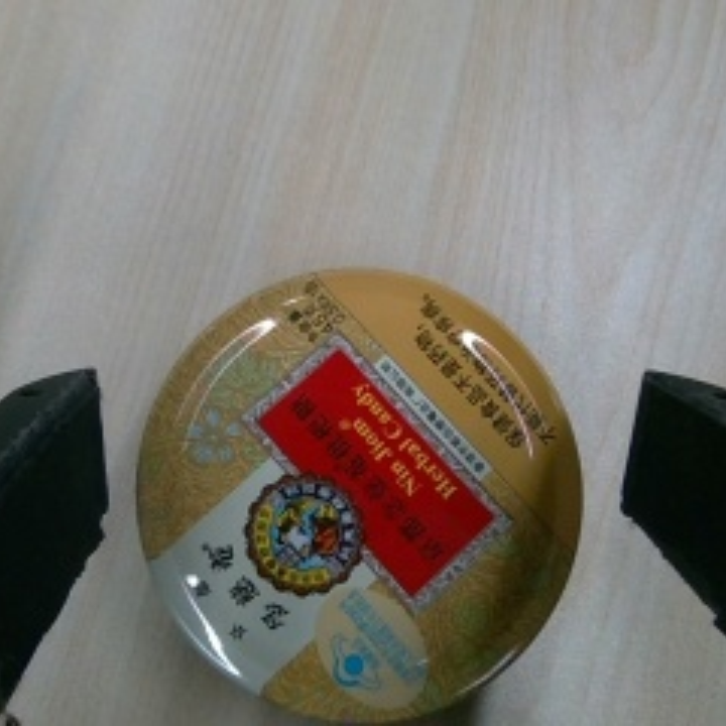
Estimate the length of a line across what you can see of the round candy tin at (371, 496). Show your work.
True size ≈ 6.9 cm
Edge pixels: (140, 496), (579, 496)
Apparent size = 579 − 140 = 439 px
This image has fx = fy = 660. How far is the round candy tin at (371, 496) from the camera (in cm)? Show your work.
Distance = focal length × true size ÷ apparent size = 660 × 6.9 ÷ 439 = 10.4 cm
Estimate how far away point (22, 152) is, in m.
0.137
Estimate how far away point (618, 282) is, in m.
0.135
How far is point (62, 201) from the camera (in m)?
0.136
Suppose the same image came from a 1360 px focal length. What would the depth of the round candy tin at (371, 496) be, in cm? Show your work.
Distance = focal length × true size ÷ apparent size = 1360 × 6.9 ÷ 439 = 21.4 cm
